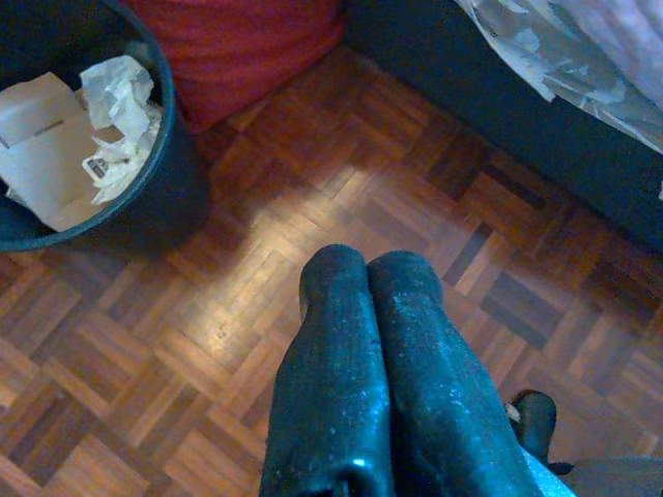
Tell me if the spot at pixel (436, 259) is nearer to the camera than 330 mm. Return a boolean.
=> false
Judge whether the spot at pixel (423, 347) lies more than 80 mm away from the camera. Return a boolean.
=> false
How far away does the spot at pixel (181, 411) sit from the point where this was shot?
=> 634 mm
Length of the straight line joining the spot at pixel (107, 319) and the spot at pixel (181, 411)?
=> 187 mm
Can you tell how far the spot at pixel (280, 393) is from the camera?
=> 63 mm
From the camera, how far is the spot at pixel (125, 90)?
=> 519 mm
